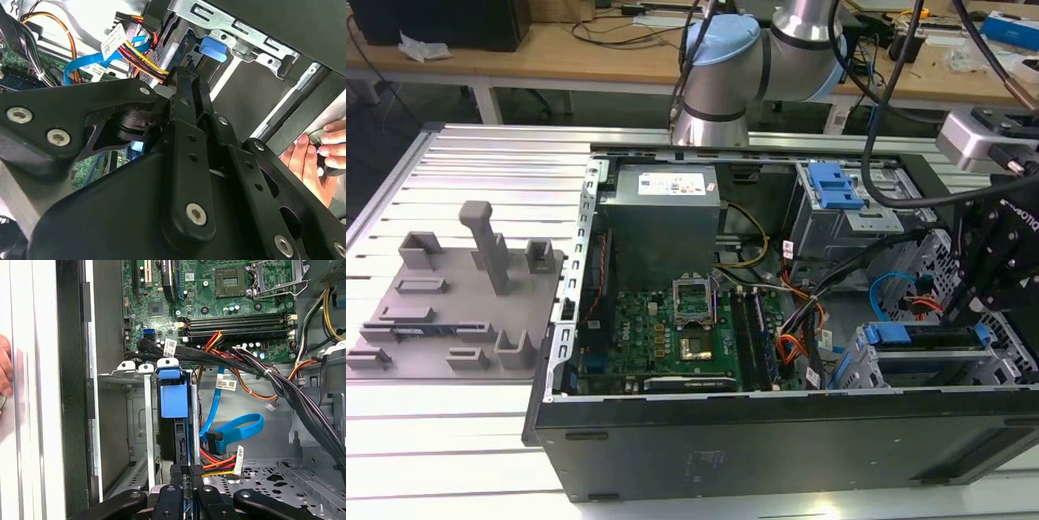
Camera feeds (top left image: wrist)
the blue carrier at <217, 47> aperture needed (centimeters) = 1
